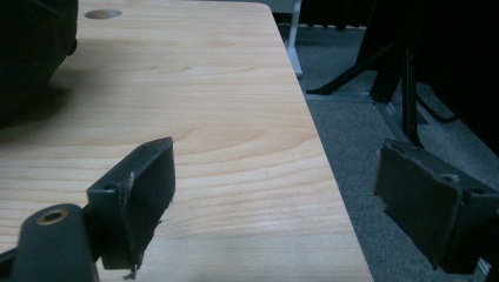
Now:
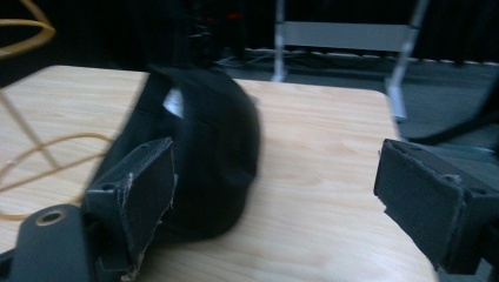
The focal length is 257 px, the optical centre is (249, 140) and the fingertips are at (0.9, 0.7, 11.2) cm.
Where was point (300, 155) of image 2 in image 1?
[168, 51]
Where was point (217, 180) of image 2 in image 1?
out of view
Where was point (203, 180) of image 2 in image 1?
out of view
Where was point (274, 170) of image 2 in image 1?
[132, 65]
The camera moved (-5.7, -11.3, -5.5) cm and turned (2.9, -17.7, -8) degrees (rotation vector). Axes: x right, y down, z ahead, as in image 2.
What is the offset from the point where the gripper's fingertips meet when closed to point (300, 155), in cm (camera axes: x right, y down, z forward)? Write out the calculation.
Match in image 1: (168, 51)
Lens distortion: small
Without the rotation = (168, 51) rotated by (-2.9, 17.7, 8) degrees = (262, 64)
Shift in y = 64 − 155 = -91 px
Pixels from centre = 64 − 140 = -76 px
Depth = (focal length × move down − pixels from centre × move ahead) / shift = (257 × (-11.3) − (-76) × (-5.5)) / (-91) = (-2904.1 − 418) / (-91) = -3322.1 / (-91) = 36.5 cm
Right of the camera = (x − centre x) × depth / focal length = (300 − 249) × 36.5 / 257 = 7.2 cm
Down from the camera = (y − centre y) × depth / focal length = (155 − 140) × 36.5 / 257 = 2.1 cm
From the fingertips = (right, down, depth) − fingertips = (7.2, 2.1, 36.5) − (0.9, 0.7, 11.2) = (6.3, 1.4, 25.3) cm
Is that point where the fingertips would close? no
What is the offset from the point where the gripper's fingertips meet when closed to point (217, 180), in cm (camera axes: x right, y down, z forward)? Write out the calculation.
Match in image 1: out of view, so can't triangulate
Estimated depth ≈ 20.3 cm
Right of the camera = (x − centre x) × depth / focal length = (217 − 249) × 20.3 / 257 = -2.5 cm
Down from the camera = (y − centre y) × depth / focal length = (180 − 140) × 20.3 / 257 = 3.2 cm
From the fingertips = (right, down, depth) − fingertips = (-2.5, 3.2, 20.3) − (0.9, 0.7, 11.2) = (-3.4, 2.5, 9.1) cm
Is that point where the fingertips would close? no
